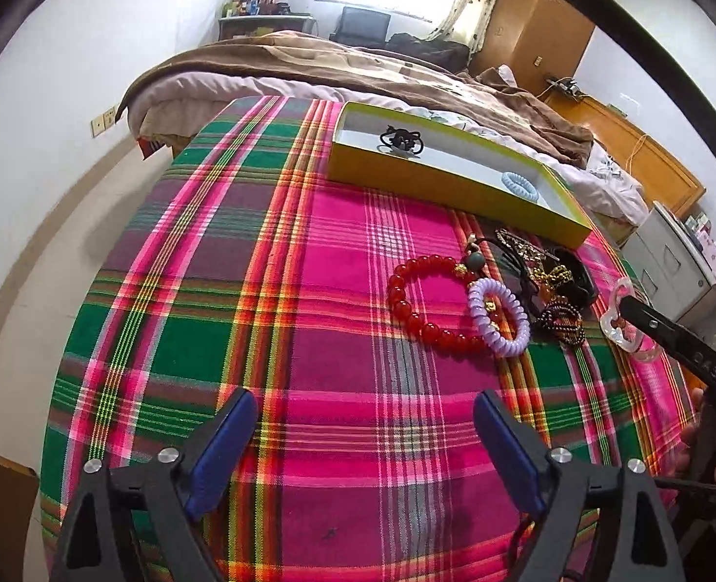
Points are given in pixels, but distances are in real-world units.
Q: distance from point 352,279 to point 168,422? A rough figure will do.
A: Measured point to point, point 352,279 and point 168,422 are 12 cm apart.
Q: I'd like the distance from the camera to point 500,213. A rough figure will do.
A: From the lens, point 500,213 is about 25 cm away.
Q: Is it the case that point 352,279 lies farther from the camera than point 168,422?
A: Yes
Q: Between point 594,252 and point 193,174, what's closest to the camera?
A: Of point 594,252 and point 193,174, the lower depth value goes to point 193,174.
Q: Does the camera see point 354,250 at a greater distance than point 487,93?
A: No
